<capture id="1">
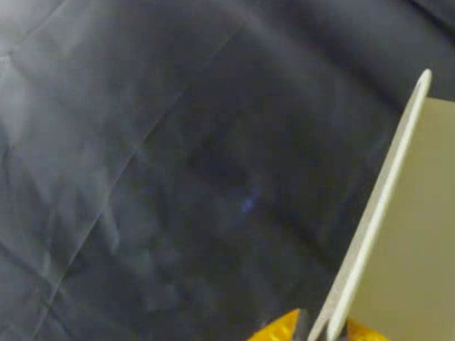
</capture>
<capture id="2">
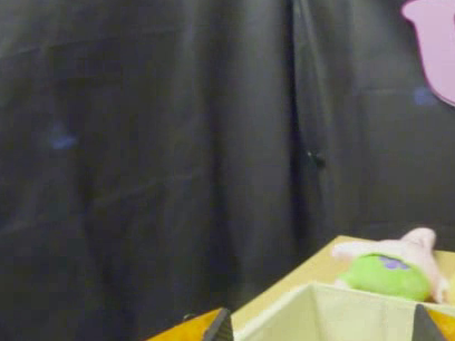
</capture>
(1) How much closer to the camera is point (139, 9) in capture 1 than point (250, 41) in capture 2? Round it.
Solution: 0.21 metres.
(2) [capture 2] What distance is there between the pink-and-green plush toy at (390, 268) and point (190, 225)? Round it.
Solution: 0.48 metres.
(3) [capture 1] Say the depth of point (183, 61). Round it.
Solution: 0.62 metres.
